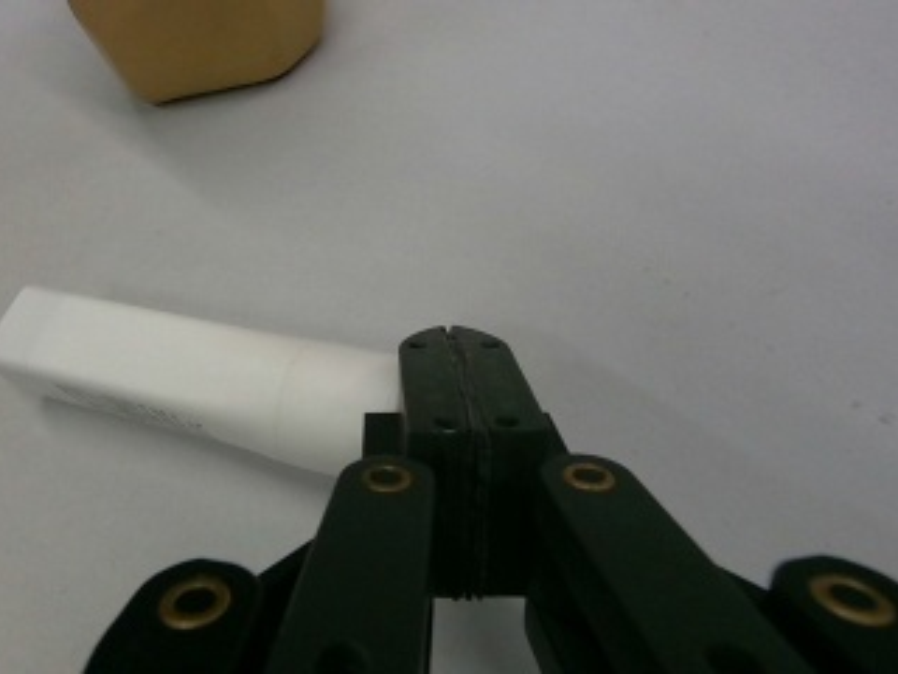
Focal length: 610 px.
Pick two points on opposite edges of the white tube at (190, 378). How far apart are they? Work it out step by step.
Physical size ~ 2.2 cm
Edge pixels: (181, 428), (201, 321)
Size in pixels = sqrt((201 - 181)**2 + (428 - 321)**2) = 109 px
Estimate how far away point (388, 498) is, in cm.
6.6
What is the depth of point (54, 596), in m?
0.117
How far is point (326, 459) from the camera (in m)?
0.092
